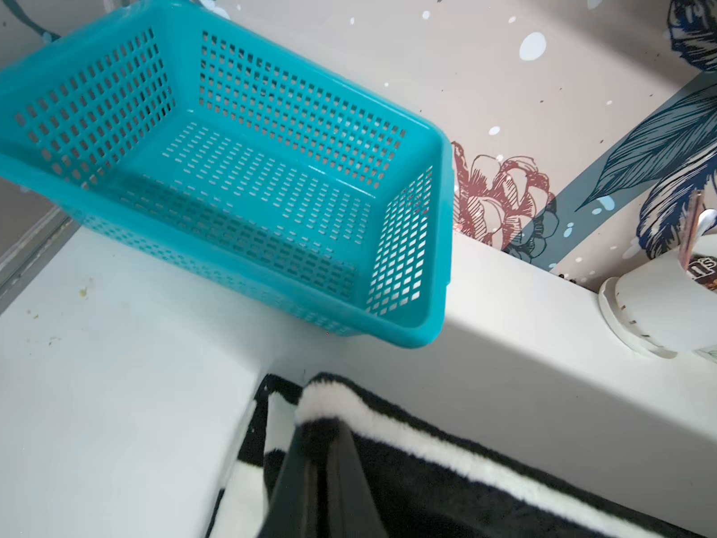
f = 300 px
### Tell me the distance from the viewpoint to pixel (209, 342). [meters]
0.256 meters

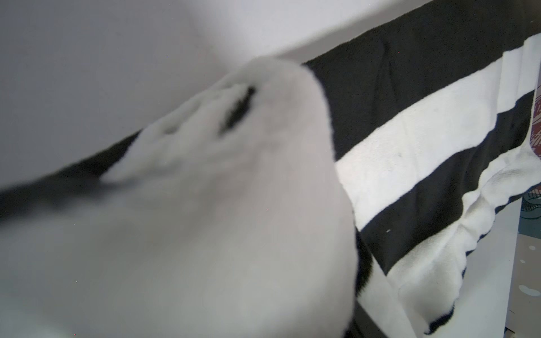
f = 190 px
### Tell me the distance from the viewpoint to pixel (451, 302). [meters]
0.167 meters

